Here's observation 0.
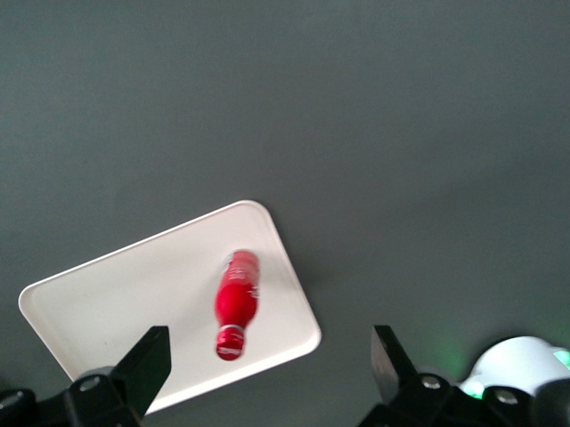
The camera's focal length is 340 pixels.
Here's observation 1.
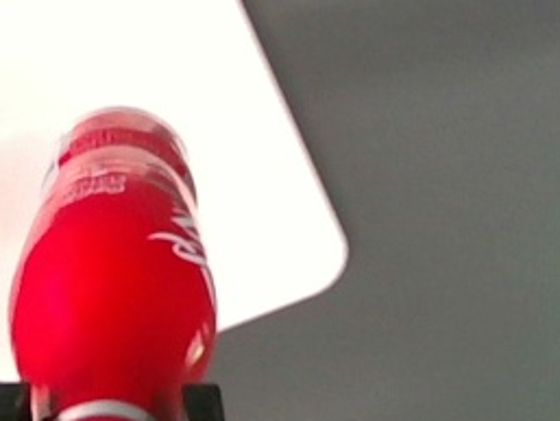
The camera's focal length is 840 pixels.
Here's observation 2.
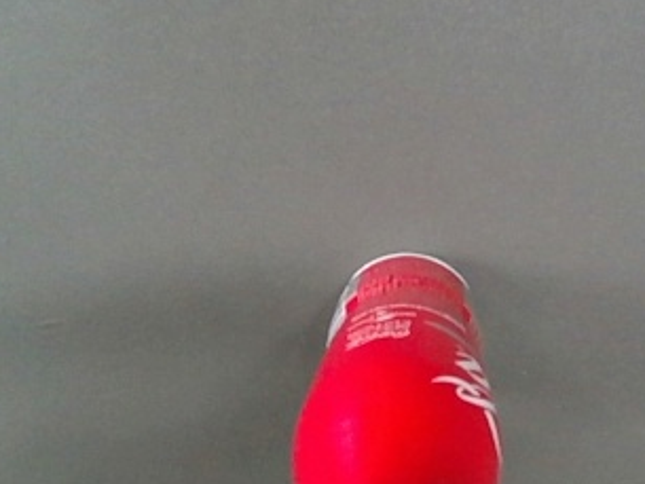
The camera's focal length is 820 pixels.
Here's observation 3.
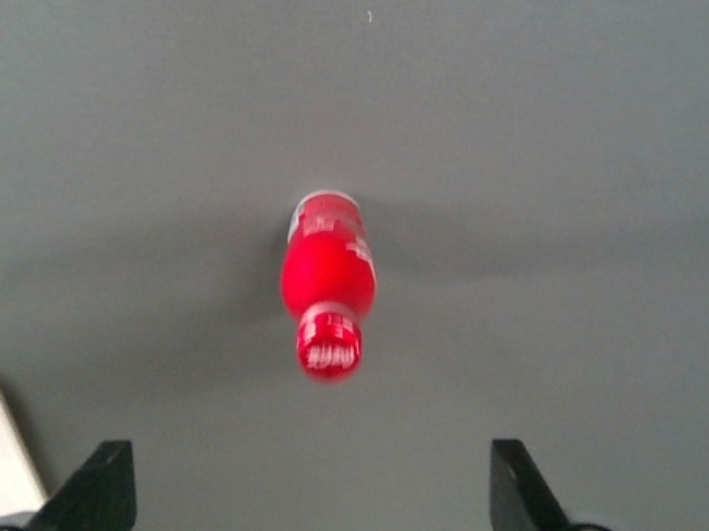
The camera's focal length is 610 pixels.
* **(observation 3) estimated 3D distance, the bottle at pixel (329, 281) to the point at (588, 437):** 0.33 m.
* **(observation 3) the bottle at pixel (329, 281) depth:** 0.29 m.
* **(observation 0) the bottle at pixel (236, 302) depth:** 0.34 m.
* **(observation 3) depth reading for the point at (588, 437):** 0.51 m.
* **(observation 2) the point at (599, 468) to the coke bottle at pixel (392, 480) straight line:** 0.19 m.
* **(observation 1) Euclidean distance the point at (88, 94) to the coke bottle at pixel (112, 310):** 0.33 m.
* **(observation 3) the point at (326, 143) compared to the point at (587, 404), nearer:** The point at (326, 143).
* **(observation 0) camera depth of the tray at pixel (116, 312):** 0.48 m.
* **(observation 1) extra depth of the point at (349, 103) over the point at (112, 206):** 0.31 m.
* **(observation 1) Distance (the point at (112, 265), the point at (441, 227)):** 0.41 m.
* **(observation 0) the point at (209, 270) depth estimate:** 0.48 m.
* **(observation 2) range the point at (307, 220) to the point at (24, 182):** 0.10 m.
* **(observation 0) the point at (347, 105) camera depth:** 0.44 m.
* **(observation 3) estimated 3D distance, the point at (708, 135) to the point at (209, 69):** 0.35 m.
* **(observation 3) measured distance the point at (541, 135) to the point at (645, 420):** 0.26 m.
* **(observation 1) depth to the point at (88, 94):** 0.48 m.
